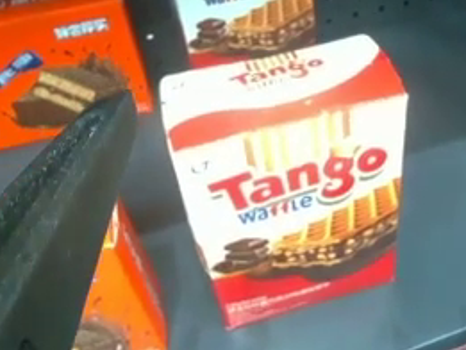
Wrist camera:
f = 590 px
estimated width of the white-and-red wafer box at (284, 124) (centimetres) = 9.7
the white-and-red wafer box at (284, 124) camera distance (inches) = 9.1
